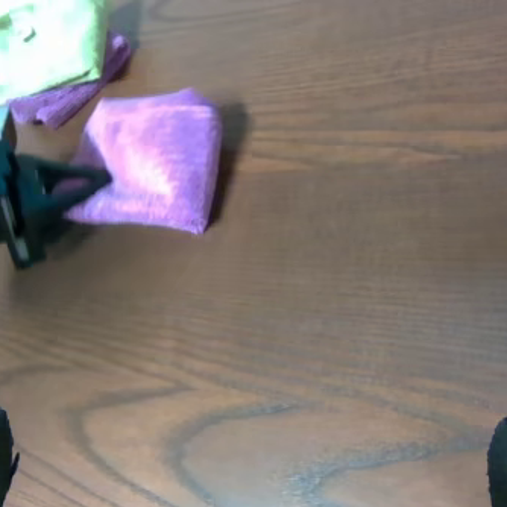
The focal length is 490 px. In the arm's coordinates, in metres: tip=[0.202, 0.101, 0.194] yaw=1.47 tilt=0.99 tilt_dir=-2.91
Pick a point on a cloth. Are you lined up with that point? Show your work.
Cloth: at (152, 135)
Going straight down, the gripper lands at: (423, 499)
Offset right in the picture ≈ -0.156 m
Offset up in the picture ≈ 0.263 m
Picture right, in the arm's axes = (cos(yaw), sin(yaw)) = (cos(1.47), sin(1.47)) = (0.101, 0.995)
Picture up, in the arm's axes = (-sin(yaw), cos(yaw)) = (-0.995, 0.101)
Move = offset right × picture right + offset up × picture up = -0.156 × (0.101, 0.995) + 0.263 × (-0.995, 0.101) = (-0.277, -0.129) m
New position = tip + move = (0.202, 0.101) + (-0.277, -0.129) = (-0.075, -0.028) m
Distance to move = √((-0.277)² + (-0.129)²) = 0.306 m
Lined up (within 0.02 m)? 0.306 ≥ 0.02, so no
